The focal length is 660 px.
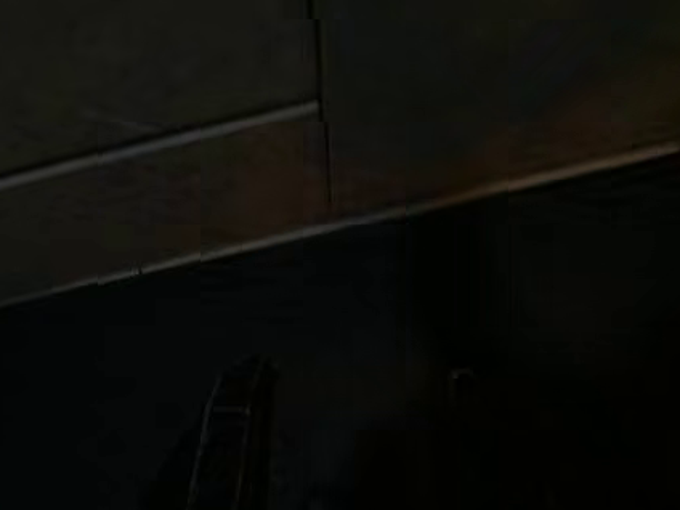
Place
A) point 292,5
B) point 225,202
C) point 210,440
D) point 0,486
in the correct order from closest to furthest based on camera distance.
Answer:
point 210,440, point 292,5, point 225,202, point 0,486

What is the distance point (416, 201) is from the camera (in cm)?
64.9

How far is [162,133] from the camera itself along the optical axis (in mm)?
368

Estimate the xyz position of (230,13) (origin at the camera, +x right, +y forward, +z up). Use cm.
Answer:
(-4.8, 28.1, 10.3)

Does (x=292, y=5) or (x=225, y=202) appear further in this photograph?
(x=225, y=202)

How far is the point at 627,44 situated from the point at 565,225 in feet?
0.977

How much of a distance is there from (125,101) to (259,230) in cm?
30.0

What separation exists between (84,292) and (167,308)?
0.092 m

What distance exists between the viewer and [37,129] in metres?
0.329

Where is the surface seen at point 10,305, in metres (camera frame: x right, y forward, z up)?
(-0.358, 0.677, -0.054)

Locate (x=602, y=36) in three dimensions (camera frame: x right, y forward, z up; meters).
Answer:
(0.152, 0.392, 0.127)

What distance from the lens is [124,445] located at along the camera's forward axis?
65.4 centimetres

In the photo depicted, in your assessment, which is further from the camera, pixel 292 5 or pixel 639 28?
pixel 639 28

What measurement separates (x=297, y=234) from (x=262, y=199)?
14.8 cm

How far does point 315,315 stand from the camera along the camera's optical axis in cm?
67.1

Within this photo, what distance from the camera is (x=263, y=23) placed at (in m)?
0.293

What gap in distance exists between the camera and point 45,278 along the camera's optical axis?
0.612 meters

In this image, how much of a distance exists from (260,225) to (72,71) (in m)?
0.321

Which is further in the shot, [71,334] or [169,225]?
[71,334]

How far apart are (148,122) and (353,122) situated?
131 mm

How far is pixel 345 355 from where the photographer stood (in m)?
0.663

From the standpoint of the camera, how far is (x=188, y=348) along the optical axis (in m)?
0.670

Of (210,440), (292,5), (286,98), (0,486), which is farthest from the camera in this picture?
(0,486)
